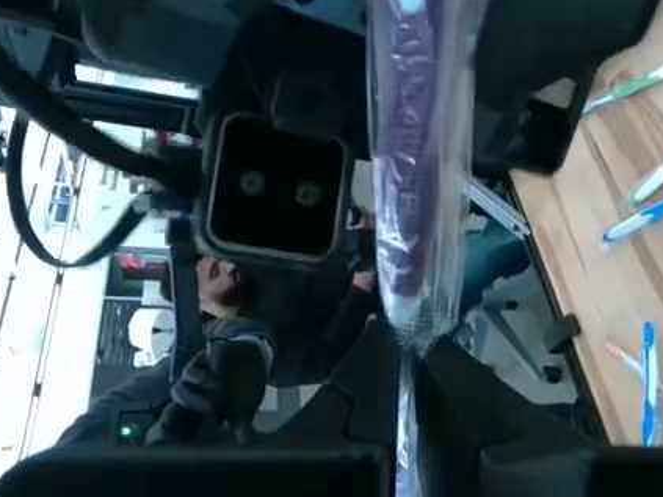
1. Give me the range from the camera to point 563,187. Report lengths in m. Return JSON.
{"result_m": 0.631}
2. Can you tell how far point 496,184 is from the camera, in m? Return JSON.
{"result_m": 0.746}
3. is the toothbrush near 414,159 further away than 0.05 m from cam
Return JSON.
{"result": true}
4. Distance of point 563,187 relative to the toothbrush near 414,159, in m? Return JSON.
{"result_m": 0.623}
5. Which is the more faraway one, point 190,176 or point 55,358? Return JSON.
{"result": "point 55,358"}
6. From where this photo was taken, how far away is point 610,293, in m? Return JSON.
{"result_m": 0.550}
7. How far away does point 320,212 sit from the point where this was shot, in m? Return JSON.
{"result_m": 0.166}
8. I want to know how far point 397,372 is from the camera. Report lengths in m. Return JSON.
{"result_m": 0.080}
